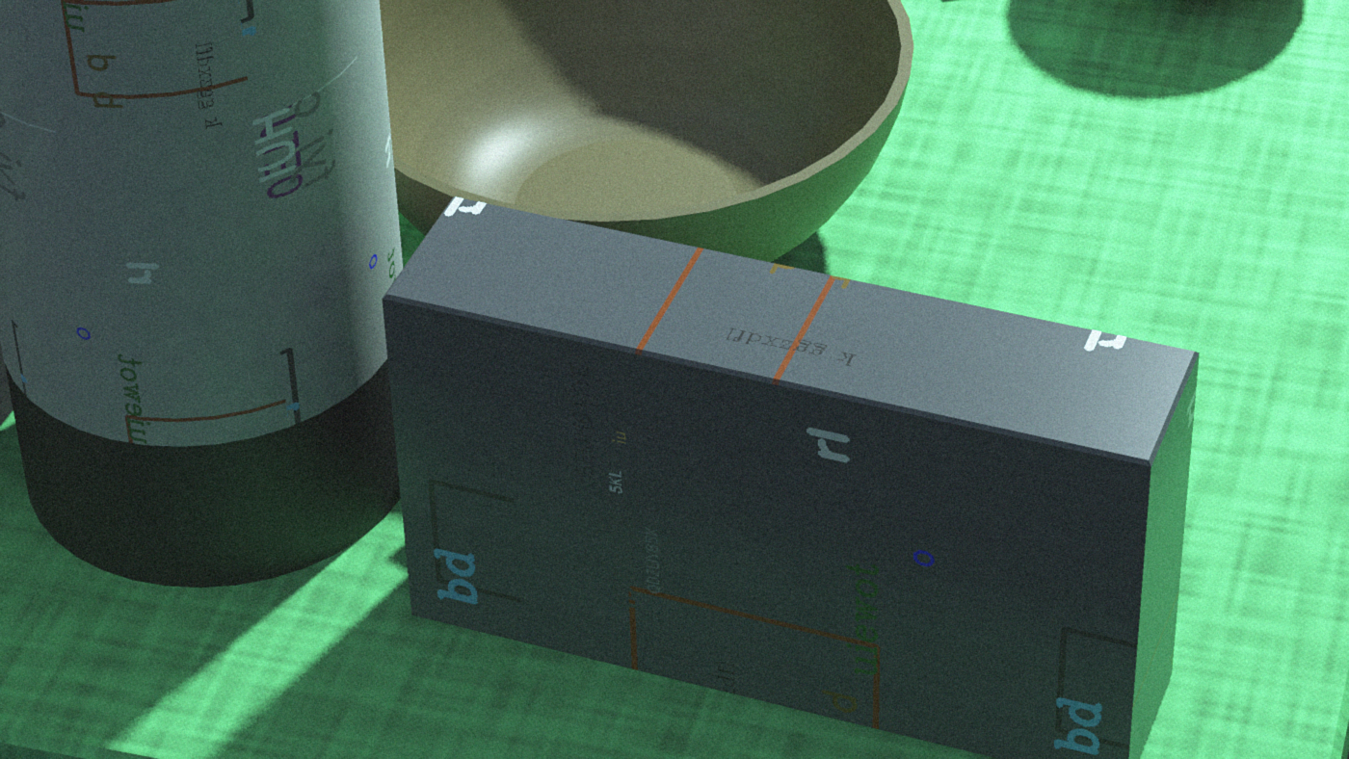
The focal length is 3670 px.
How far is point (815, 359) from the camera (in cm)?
70.7
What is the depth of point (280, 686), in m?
0.766
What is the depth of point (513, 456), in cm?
74.1
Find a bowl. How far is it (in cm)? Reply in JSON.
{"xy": [645, 111], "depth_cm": 91.5}
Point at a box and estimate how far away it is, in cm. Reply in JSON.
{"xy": [791, 484], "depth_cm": 71.7}
